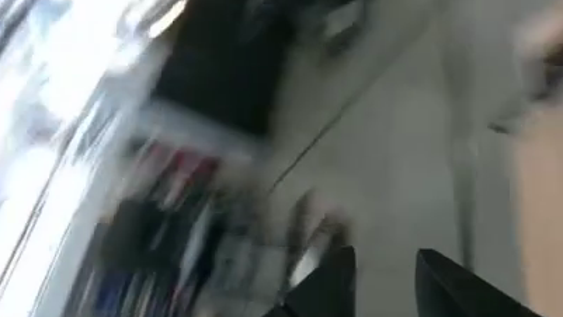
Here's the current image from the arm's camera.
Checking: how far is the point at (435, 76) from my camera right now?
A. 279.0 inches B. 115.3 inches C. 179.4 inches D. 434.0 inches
B
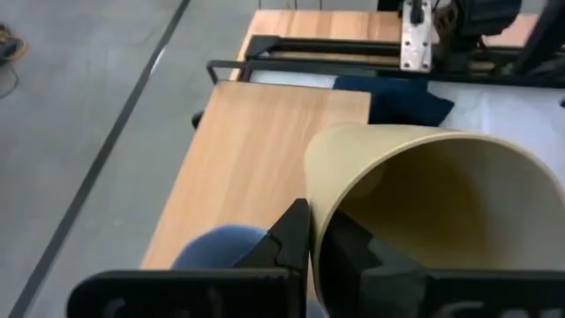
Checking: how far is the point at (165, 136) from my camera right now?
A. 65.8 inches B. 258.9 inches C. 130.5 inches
A
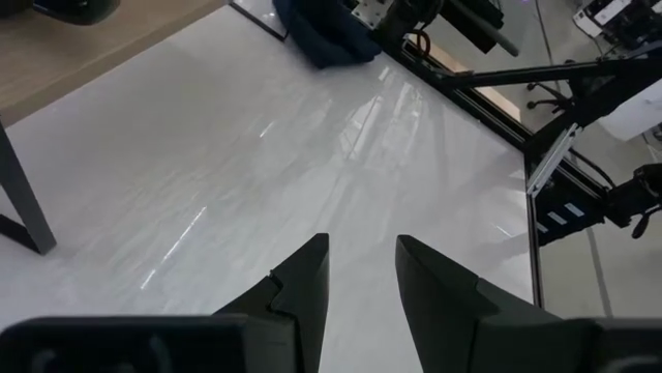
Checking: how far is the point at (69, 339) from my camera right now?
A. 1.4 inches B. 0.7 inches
A
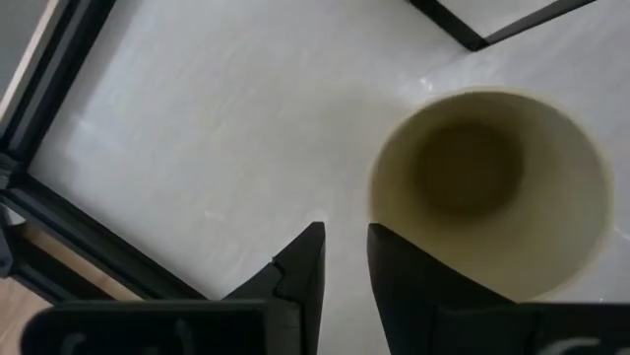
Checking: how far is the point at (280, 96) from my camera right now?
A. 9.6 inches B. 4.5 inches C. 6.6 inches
A
